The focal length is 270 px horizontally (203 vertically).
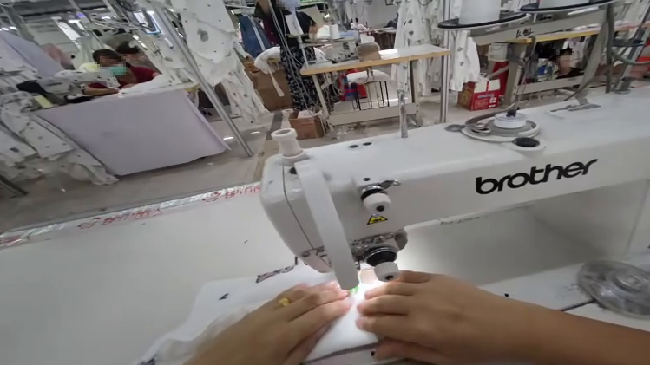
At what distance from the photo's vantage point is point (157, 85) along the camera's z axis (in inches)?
94.94

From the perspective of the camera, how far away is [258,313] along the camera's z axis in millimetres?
279

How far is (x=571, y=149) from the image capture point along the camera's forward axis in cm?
15.3

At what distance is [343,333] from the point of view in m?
0.261

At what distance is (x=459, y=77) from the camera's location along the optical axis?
7.213 feet

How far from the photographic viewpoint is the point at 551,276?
259mm

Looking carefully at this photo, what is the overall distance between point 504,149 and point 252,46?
725.1cm

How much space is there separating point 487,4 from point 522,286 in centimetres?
46.5

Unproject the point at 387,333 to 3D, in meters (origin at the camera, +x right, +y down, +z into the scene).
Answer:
(0.055, 0.169, 0.234)

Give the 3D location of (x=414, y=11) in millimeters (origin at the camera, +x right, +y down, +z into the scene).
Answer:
(756, -1922, 2090)

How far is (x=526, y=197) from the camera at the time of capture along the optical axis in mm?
176

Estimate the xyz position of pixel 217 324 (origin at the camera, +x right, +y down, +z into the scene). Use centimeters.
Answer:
(-10.0, 18.0, 29.4)

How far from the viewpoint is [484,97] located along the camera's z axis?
7.814ft

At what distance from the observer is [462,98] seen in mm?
2547

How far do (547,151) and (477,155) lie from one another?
46mm

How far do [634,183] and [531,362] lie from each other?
20.4cm
